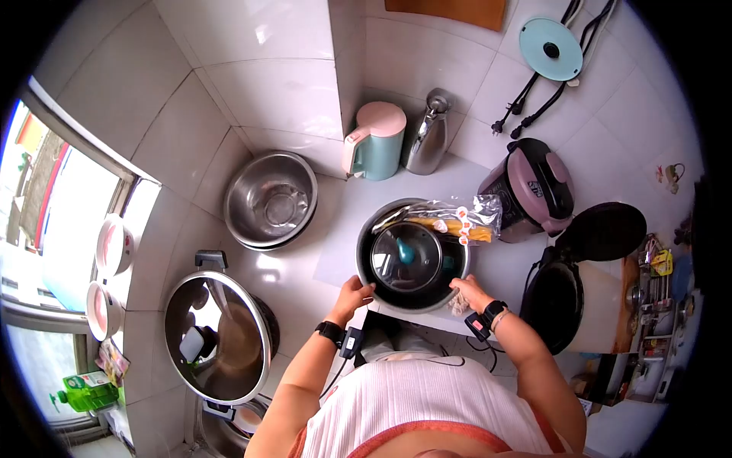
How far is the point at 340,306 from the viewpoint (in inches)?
19.22

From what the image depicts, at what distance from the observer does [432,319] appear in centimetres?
66.9

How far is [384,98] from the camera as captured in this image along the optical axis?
1.838 ft

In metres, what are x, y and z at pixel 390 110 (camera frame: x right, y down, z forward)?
(0.098, -0.331, 0.551)

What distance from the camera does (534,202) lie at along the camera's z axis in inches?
16.89

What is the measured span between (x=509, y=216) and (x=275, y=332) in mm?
724

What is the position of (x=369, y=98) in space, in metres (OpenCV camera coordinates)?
(0.045, -0.379, 0.568)

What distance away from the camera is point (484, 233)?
504 mm

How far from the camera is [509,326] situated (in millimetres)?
377

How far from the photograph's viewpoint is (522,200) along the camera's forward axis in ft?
1.476

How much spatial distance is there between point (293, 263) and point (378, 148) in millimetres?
453

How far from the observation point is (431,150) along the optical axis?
63.3cm

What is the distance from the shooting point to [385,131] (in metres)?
0.541

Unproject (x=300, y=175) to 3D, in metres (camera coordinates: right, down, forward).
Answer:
(-0.175, -0.201, 0.758)

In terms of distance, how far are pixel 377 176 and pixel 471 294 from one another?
1.488ft
